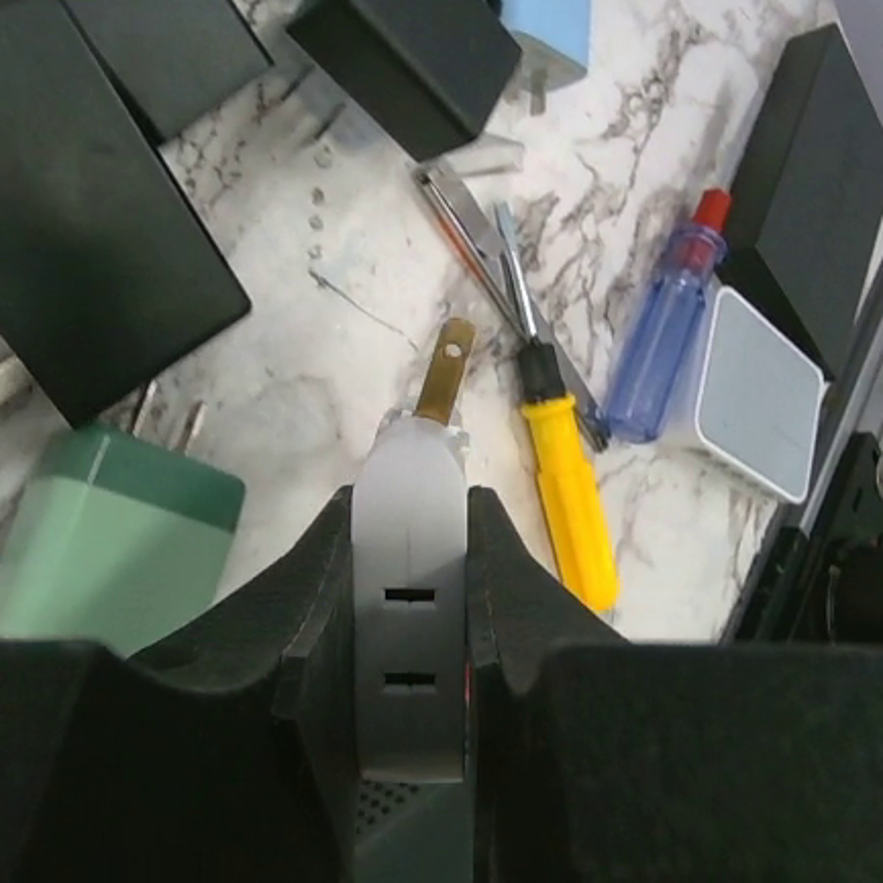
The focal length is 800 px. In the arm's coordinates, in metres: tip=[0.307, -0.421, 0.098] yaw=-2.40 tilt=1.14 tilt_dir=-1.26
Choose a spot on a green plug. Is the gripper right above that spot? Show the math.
Green plug: pixel (125, 525)
Going straight down, the gripper lands at: (226, 498)
Error right in the picture ≈ -0.035 m
Error up in the picture ≈ -0.004 m
Picture right, in the arm's axes = (cos(yaw), sin(yaw)) = (cos(-2.40), sin(-2.40)) = (-0.737, -0.675)
Picture up, in the arm's axes = (-sin(yaw), cos(yaw)) = (0.675, -0.737)
Move = error right × picture right + error up × picture up = -0.035 × (-0.737, -0.675) + (-0.004) × (0.675, -0.737) = (0.023, 0.027) m
New position = tip + move = (0.307, -0.421) + (0.023, 0.027) = (0.330, -0.394) m
Distance to move = √(0.023² + 0.027²) = 0.035 m
Lined up (within 0.02 m)? 0.035 ≥ 0.02, so no
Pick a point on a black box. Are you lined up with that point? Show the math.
Black box: pixel (818, 168)
Going straight down, the gripper lands at: (226, 498)
Error right in the picture ≈ 0.286 m
Error up in the picture ≈ 0.157 m
Picture right, in the arm's axes = (cos(yaw), sin(yaw)) = (cos(-2.40), sin(-2.40)) = (-0.737, -0.675)
Picture up, in the arm's axes = (-sin(yaw), cos(yaw)) = (0.675, -0.737)
Move = error right × picture right + error up × picture up = 0.286 × (-0.737, -0.675) + 0.157 × (0.675, -0.737) = (-0.105, -0.309) m
New position = tip + move = (0.307, -0.421) + (-0.105, -0.309) = (0.202, -0.730) m
Distance to move = √((-0.105)² + (-0.309)²) = 0.326 m
Lined up (within 0.02 m)? 0.326 ≥ 0.02, so no
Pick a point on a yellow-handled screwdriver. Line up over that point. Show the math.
Yellow-handled screwdriver: pixel (567, 490)
Going straight down, the gripper lands at: (226, 498)
Error right in the picture ≈ 0.120 m
Error up in the picture ≈ 0.002 m
Picture right, in the arm's axes = (cos(yaw), sin(yaw)) = (cos(-2.40), sin(-2.40)) = (-0.737, -0.675)
Picture up, in the arm's axes = (-sin(yaw), cos(yaw)) = (0.675, -0.737)
Move = error right × picture right + error up × picture up = 0.120 × (-0.737, -0.675) + 0.002 × (0.675, -0.737) = (-0.087, -0.082) m
New position = tip + move = (0.307, -0.421) + (-0.087, -0.082) = (0.220, -0.503) m
Distance to move = √((-0.087)² + (-0.082)²) = 0.120 m
Lined up to begin with (within 0.02 m)? 0.120 ≥ 0.02, so no
